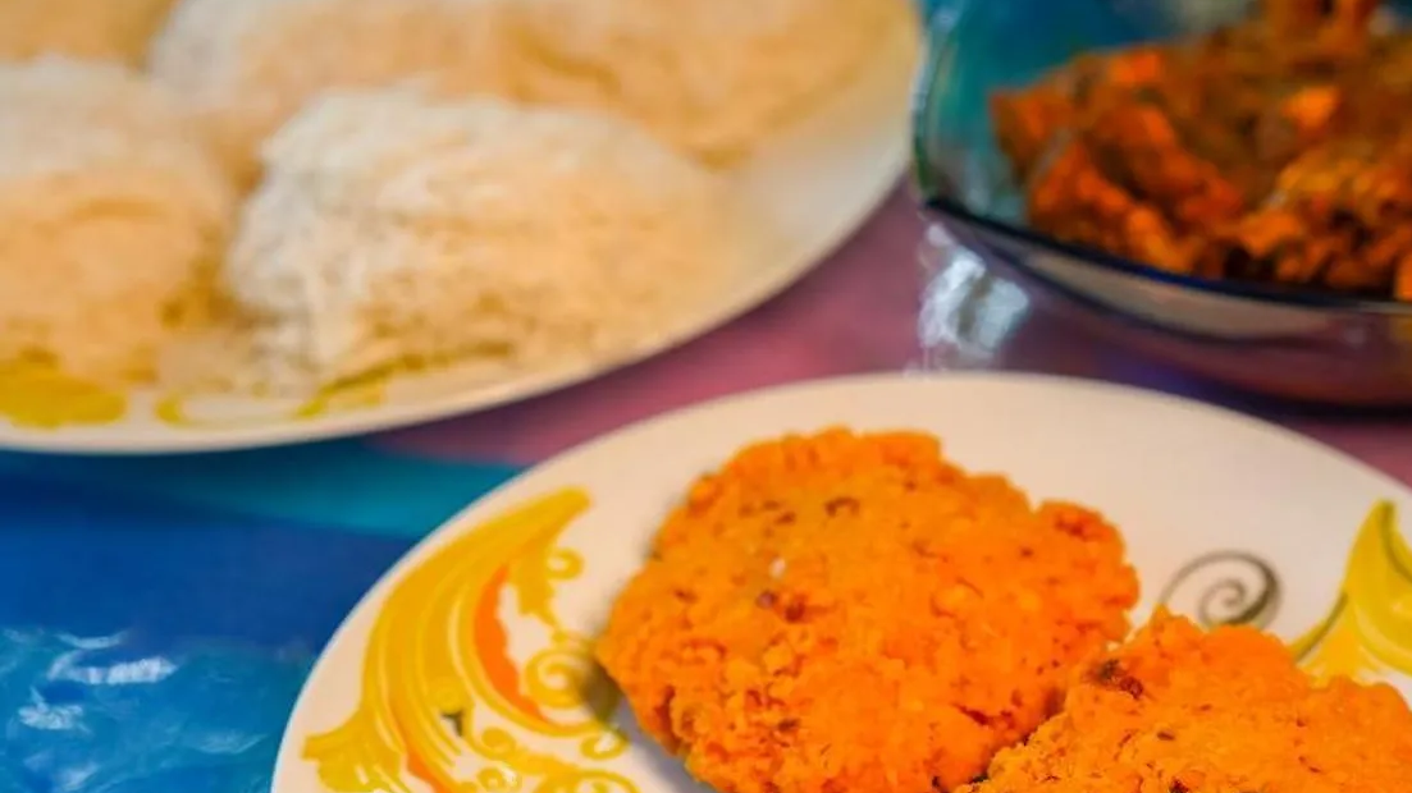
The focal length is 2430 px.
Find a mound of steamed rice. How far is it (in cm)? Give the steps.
Position in the image: (471, 238)
Edge pixels: (231, 253), (738, 223)
Size in pixels = √((738 - 231)² + (253 - 223)²) = 508 px
Real size ≈ 9.4 cm
Distance from the camera = focal length × real size / size in pixels = 2430 × 9.4 / 508 = 45.0 cm
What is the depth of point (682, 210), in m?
0.469
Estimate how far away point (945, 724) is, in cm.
33.9
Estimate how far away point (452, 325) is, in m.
0.449
